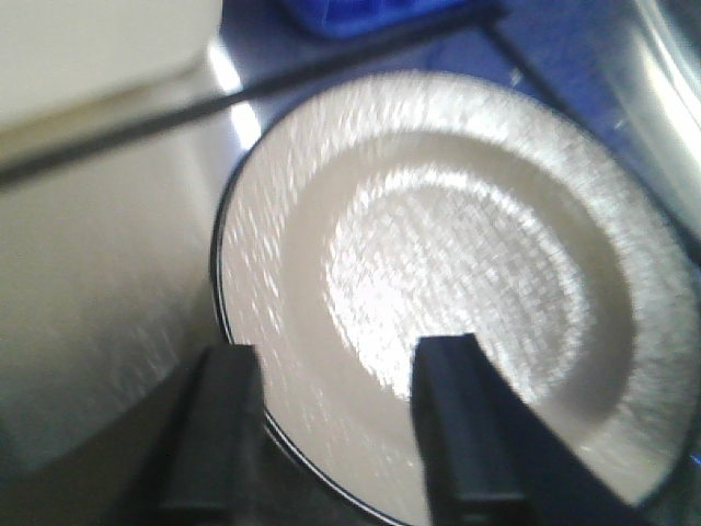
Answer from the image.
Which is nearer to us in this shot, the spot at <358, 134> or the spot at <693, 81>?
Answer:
That's the spot at <358, 134>.
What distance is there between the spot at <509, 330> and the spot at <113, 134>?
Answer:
It's about 22.9 centimeters.
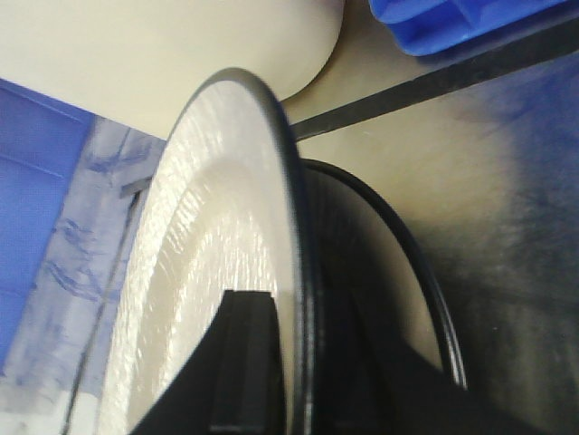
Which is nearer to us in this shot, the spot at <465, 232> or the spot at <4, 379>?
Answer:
That's the spot at <465, 232>.
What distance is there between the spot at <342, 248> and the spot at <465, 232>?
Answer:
It's about 5.2 centimeters.
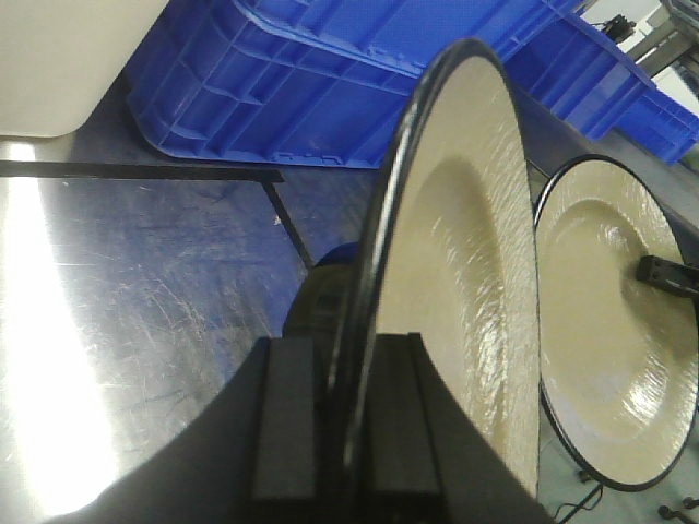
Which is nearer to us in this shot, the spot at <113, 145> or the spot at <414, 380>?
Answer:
That's the spot at <414, 380>.
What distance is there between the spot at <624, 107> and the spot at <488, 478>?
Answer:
It's about 117.0 centimeters.
